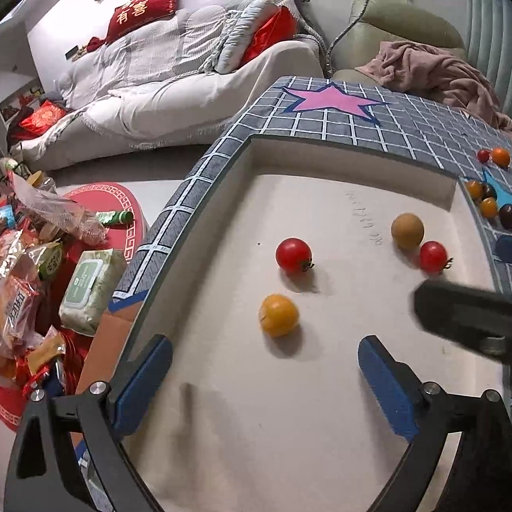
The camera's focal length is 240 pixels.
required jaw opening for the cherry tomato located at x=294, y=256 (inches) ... 0.8
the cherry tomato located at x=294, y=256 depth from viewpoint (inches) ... 5.6
